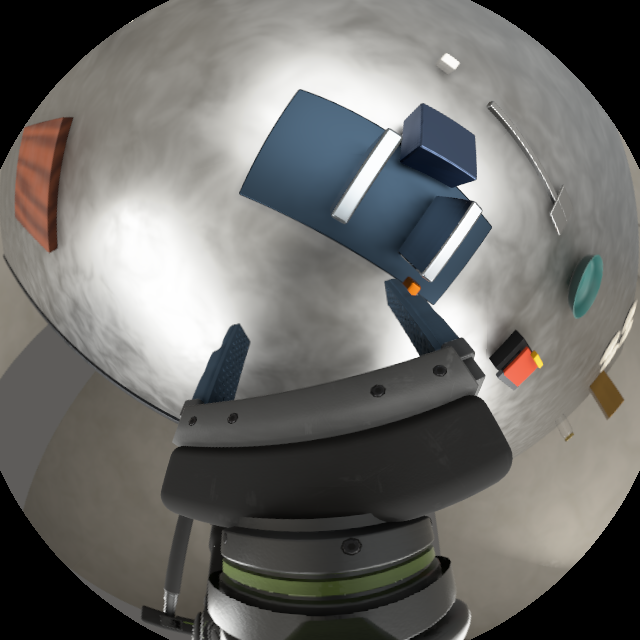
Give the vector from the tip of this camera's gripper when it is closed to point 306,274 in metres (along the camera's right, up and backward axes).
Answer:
(-0.007, 0.036, -0.033)

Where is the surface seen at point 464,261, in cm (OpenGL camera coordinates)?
(13.2, 5.3, -15.8)

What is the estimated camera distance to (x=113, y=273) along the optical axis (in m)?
0.184

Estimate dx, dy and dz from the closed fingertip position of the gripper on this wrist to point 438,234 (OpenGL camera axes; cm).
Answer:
(8.0, 4.9, 4.2)

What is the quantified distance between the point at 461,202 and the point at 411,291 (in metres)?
0.073

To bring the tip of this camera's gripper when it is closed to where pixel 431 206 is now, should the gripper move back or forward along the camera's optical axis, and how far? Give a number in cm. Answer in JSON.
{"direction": "back", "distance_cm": 2.3}

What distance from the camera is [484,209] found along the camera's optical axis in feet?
0.455

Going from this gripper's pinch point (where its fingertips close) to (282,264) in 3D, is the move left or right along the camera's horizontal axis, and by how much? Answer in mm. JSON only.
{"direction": "left", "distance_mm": 28}

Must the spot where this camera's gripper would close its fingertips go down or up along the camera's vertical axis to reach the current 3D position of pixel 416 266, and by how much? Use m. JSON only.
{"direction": "up", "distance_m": 0.029}

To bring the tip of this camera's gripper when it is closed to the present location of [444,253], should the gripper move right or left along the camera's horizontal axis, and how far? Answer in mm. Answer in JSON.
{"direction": "right", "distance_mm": 79}

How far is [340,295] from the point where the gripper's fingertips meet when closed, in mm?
53

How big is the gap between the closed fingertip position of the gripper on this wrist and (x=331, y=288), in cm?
4.9

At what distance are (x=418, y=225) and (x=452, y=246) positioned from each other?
4.8 cm

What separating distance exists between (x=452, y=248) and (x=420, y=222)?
0.048m

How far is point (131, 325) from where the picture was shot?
230 millimetres

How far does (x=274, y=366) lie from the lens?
0.831ft

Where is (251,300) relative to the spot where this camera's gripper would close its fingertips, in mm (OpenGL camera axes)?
(-62, 14, -49)

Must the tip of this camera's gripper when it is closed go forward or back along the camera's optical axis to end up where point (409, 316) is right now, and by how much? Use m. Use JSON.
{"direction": "back", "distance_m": 0.047}

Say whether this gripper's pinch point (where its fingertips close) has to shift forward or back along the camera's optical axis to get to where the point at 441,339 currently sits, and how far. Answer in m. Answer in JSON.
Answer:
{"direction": "back", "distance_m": 0.071}

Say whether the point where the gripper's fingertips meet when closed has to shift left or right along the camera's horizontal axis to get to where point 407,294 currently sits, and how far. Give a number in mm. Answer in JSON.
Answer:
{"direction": "right", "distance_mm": 58}
